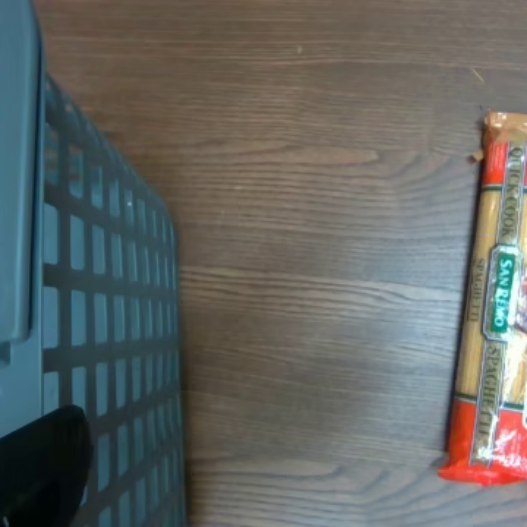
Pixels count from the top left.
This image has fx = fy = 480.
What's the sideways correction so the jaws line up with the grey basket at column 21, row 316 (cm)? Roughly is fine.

I'd say 11 cm left.

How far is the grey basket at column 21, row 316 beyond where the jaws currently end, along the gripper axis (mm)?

68 mm forward.

